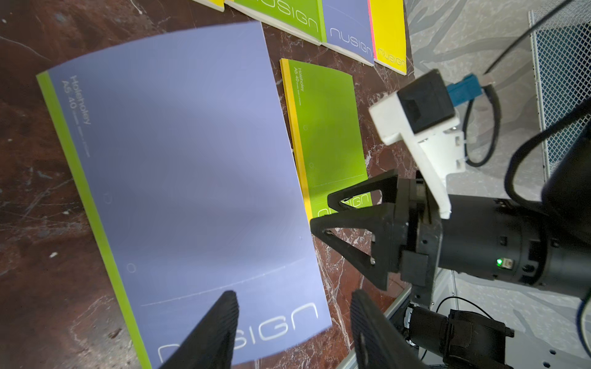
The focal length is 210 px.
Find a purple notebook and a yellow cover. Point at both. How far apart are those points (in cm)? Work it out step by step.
Purple notebook: at (167, 116), depth: about 12.7 cm
Yellow cover: at (386, 49), depth: about 43.5 cm
Gap across the image: about 35.4 cm
Depth gap = 43.5 - 12.7 = 30.8 cm
Distance = sqrt(gap across the image^2 + depth gap^2) = sqrt(35.4^2 + 30.8^2) = 46.9 cm
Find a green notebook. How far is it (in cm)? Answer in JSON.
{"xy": [319, 87], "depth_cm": 29.3}
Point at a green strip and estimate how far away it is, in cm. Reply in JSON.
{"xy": [105, 252], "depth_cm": 14.8}
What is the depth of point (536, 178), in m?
0.47
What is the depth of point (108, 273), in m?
0.15
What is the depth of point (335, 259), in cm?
30.2
